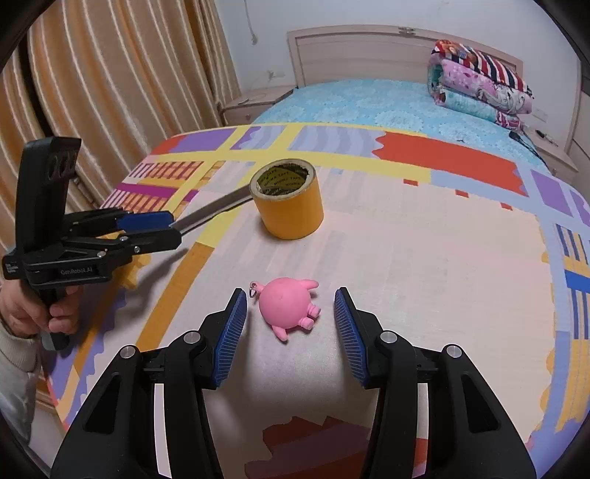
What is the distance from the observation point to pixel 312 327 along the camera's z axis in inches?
4.93

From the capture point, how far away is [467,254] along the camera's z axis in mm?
126

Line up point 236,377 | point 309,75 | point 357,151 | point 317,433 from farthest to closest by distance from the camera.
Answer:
point 309,75
point 357,151
point 236,377
point 317,433

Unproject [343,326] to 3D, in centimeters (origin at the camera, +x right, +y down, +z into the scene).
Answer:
(2.4, 4.2, 10.3)

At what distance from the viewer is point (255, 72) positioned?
161.6 cm

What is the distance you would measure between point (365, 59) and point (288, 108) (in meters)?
0.792

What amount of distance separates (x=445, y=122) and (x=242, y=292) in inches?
44.50

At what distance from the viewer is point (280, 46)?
1350 mm

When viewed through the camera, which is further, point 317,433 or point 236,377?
point 236,377

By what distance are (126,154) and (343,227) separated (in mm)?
1439

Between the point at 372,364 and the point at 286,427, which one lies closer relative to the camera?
the point at 372,364

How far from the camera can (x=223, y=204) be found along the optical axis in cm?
20.1

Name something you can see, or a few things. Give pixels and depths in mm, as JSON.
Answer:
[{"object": "pink pig toy", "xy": [289, 308], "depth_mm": 115}]

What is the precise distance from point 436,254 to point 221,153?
27.7 centimetres

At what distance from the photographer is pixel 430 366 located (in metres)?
0.064

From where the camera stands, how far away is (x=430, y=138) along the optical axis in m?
0.212

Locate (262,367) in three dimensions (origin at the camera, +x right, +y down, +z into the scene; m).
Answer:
(-0.018, 0.073, 0.116)

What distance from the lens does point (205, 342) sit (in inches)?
2.93
